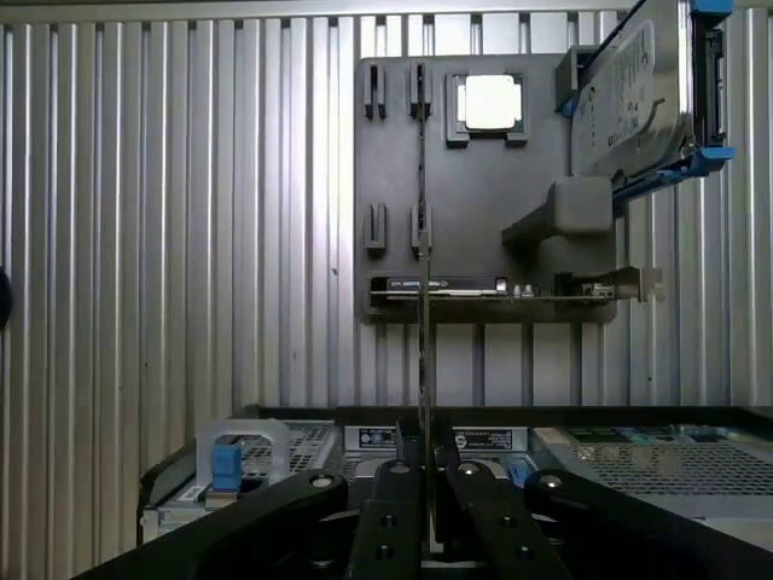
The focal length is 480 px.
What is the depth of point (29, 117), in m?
0.403
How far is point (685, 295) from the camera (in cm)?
38.1
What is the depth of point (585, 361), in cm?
38.3
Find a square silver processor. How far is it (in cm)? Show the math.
Location: (489, 99)
Opposite edges: (457, 102), (521, 102)
Apparent size = 521 − 457 = 64 px
Real size ≈ 5.0 cm
Distance from the camera = focal length × real size ÷ apparent size = 480 × 5.0 ÷ 64 = 37.5 cm
